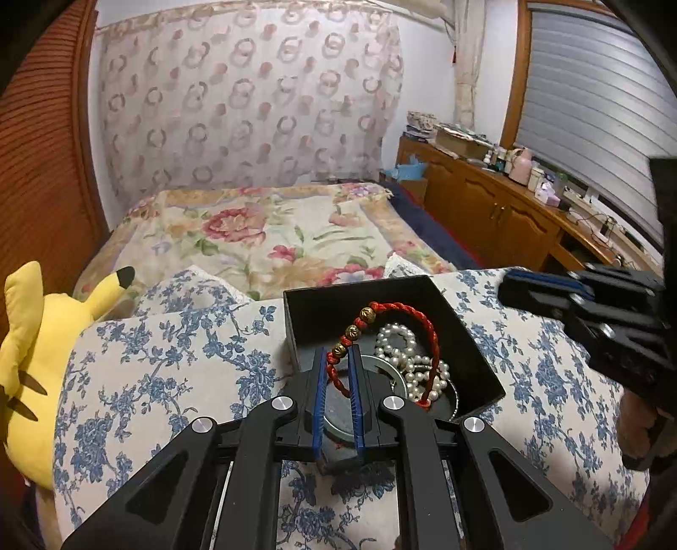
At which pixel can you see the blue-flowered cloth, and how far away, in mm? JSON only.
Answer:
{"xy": [169, 358], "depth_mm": 193}

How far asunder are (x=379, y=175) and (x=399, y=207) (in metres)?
0.901

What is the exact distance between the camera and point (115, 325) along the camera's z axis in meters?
0.204

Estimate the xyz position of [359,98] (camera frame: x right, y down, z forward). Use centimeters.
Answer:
(15.9, -143.0, 158.9)

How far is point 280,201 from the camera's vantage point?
3.679ft

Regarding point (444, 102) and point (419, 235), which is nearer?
point (419, 235)

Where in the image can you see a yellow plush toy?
(38,364)

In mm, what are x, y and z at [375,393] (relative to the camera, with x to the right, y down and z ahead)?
(13, 38, 88)

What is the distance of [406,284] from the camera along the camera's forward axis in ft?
0.729

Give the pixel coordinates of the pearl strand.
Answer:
(407, 358)

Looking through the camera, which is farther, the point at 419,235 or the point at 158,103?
the point at 158,103

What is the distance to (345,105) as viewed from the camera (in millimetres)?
1610

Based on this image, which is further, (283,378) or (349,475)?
(283,378)

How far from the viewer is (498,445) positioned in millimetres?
54

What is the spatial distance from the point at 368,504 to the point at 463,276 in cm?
29.4

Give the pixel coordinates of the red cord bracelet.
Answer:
[426,335]

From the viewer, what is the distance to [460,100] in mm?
1484

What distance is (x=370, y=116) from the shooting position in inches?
66.97

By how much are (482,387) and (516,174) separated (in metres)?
1.664

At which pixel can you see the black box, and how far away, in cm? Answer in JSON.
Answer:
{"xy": [457, 353], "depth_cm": 19.0}

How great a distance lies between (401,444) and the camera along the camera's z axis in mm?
63
